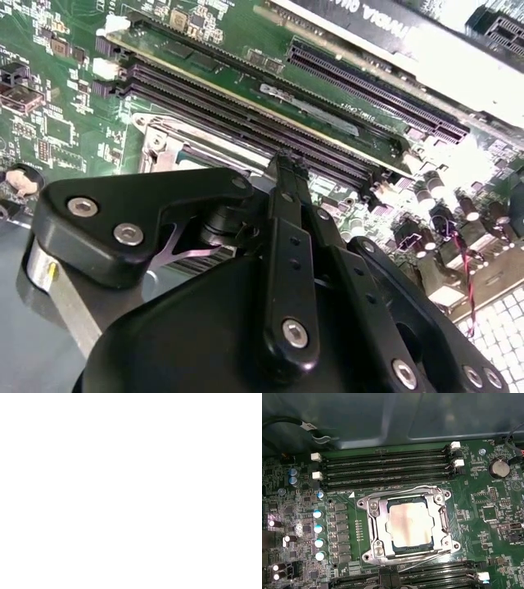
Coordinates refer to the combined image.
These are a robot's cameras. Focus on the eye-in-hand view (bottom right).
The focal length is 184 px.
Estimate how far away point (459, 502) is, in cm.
20.0
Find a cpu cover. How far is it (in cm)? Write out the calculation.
Pixel: (379, 528)
Edges: (369, 531), (447, 519)
Size in pixels = √((447 − 369)² + (531 − 519)²) = 79 px
Real size ≈ 8.3 cm
Depth = focal length × real size / size in pixels = 184 × 8.3 / 79 = 19.3 cm
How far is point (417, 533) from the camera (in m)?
0.184
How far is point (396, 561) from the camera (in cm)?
18.5
